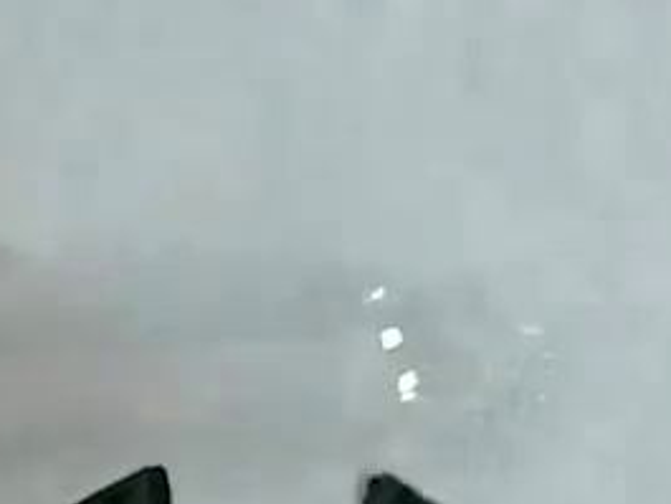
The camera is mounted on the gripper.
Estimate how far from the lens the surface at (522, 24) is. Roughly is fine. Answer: 8 inches or so.
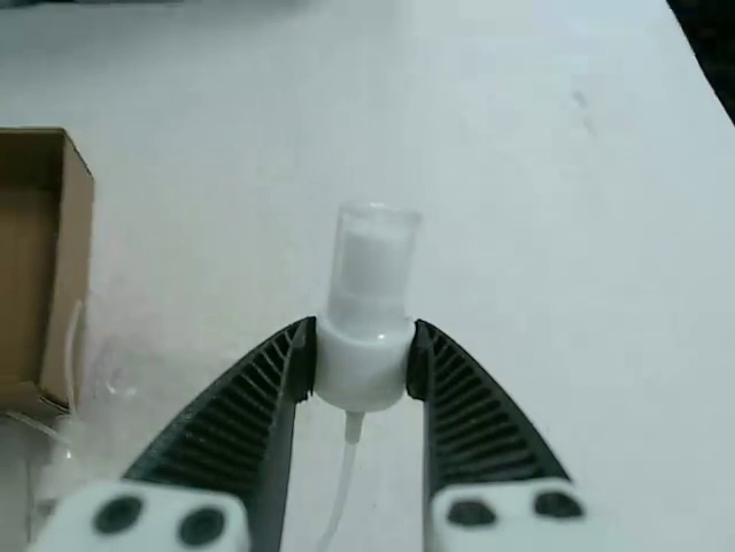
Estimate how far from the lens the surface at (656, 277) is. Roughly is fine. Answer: 15 inches or so.
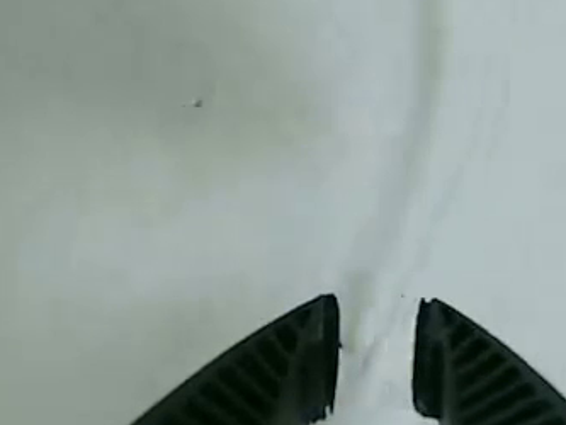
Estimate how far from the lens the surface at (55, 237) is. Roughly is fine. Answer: 7 inches or so.
